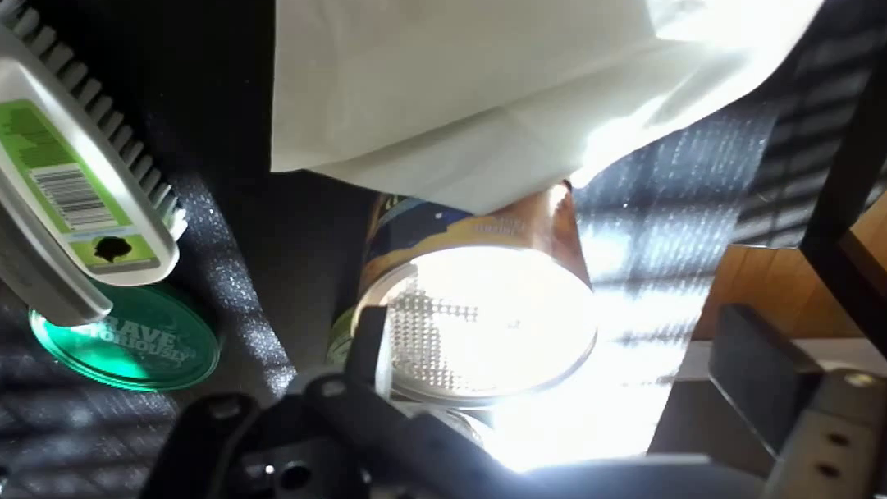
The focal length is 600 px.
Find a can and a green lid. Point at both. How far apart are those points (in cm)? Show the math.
Can: at (477, 277), depth: about 19.3 cm
Green lid: at (148, 350), depth: about 30.8 cm
Difference across the image: about 16.7 cm
Depth difference = 30.8 - 19.3 = 11.5 cm
Distance = sqrt(difference across the image^2 + depth difference^2) = sqrt(16.7^2 + 11.5^2) = 20.3 cm
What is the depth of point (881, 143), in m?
0.571
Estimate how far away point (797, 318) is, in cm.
144.3
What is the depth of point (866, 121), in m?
0.556
